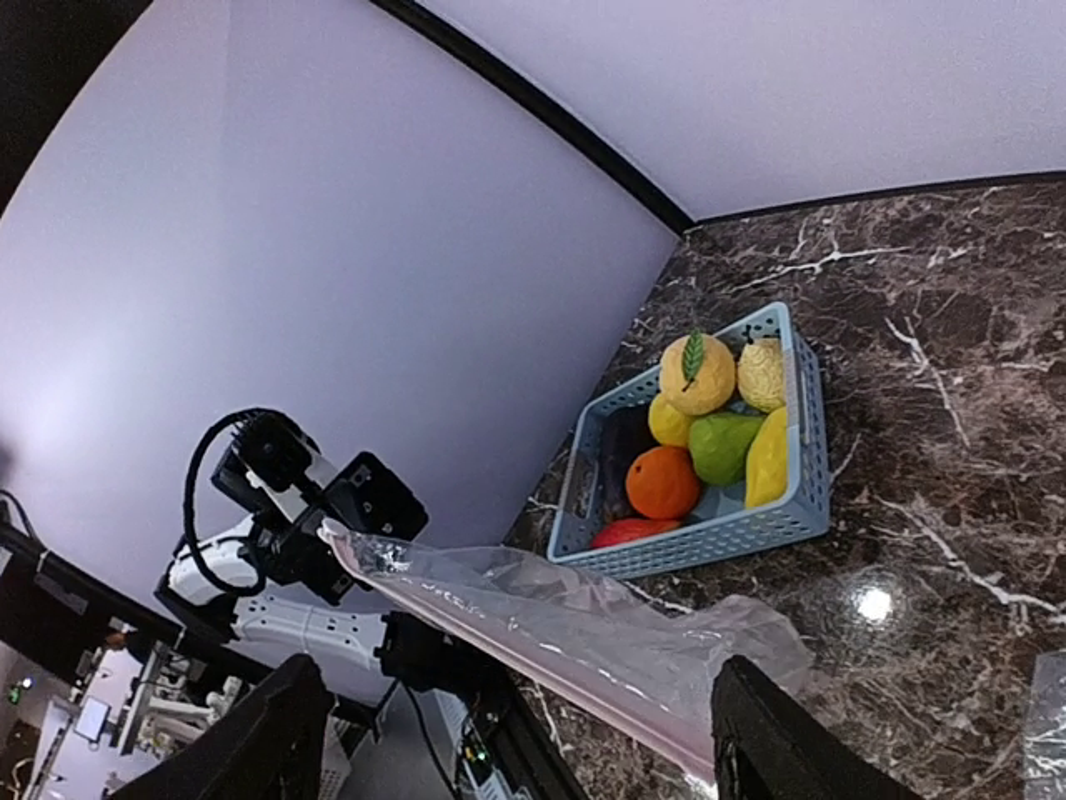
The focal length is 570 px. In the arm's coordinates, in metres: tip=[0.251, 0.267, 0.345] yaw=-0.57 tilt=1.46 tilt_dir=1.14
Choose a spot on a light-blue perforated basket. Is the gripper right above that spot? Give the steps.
Light-blue perforated basket: pixel (730, 532)
Spot straight below the gripper: (972, 769)
Offset right in the picture ≈ -0.090 m
Offset up in the picture ≈ 0.244 m
Picture right, in the arm's axes = (cos(yaw), sin(yaw)) = (cos(-0.57), sin(-0.57)) = (0.842, -0.540)
Picture up, in the arm's axes = (-sin(yaw), cos(yaw)) = (0.540, 0.842)
Move = offset right · picture right + offset up · picture up = -0.090 · (0.842, -0.540) + 0.244 · (0.540, 0.842) = (0.056, 0.254) m
Goal = tip + move = (0.251, 0.267) + (0.056, 0.254) = (0.307, 0.521) m
Length of the move = √(0.056² + 0.254²) = 0.260 m
Lined up (within 0.02 m)? 0.260 ≥ 0.02, so no
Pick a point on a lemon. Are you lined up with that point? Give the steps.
Lemon: pixel (760, 367)
Spot straight below the gripper: (972, 769)
Offset right in the picture ≈ 0.004 m
Offset up in the picture ≈ 0.360 m
Picture right, in the arm's axes = (cos(yaw), sin(yaw)) = (cos(-0.57), sin(-0.57)) = (0.842, -0.540)
Picture up, in the arm's axes = (-sin(yaw), cos(yaw)) = (0.540, 0.842)
Move = offset right · picture right + offset up · picture up = 0.004 · (0.842, -0.540) + 0.360 · (0.540, 0.842) = (0.198, 0.301) m
Goal = tip + move = (0.251, 0.267) + (0.198, 0.301) = (0.449, 0.568) m
Length of the move = √(0.198² + 0.301²) = 0.360 m
Lined up (within 0.02 m)? 0.360 ≥ 0.02, so no
